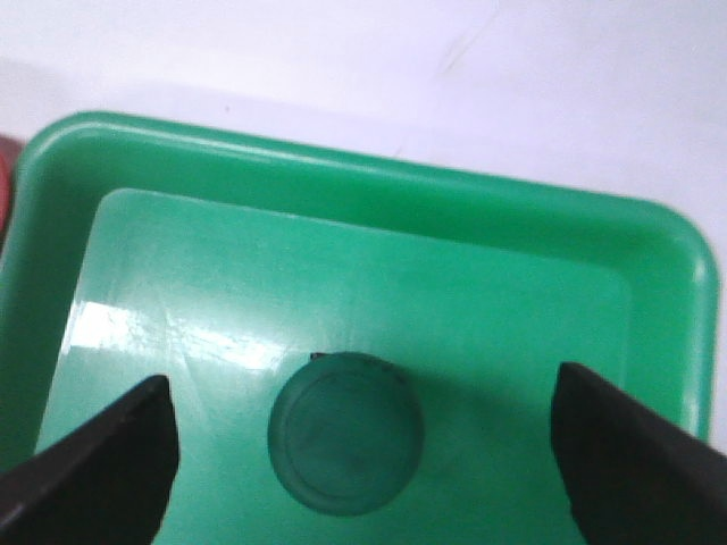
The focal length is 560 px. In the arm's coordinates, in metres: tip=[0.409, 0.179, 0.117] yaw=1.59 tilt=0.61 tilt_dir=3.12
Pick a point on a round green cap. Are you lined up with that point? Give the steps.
Round green cap: pixel (347, 434)
Spot straight below the gripper: (371, 411)
Offset right in the image: about -0.006 m
Offset up in the image: about -0.006 m
Image right, in the arm's axes = (cos(yaw), sin(yaw)) = (cos(1.59), sin(1.59)) = (-0.019, 1.000)
Image up, in the arm's axes = (-sin(yaw), cos(yaw)) = (-1.000, -0.019)
Move = offset right * image right + offset up * image up = -0.006 * (-0.019, 1.000) + (-0.006) * (-1.000, -0.019) = (0.006, -0.006) m
Target = tip + move = (0.409, 0.179) + (0.006, -0.006) = (0.415, 0.173) m
Length of the move = sqrt(0.006^2 + (-0.006)^2) = 0.008 m
Lined up (within 0.02 m)? 0.008 < 0.02, so yes
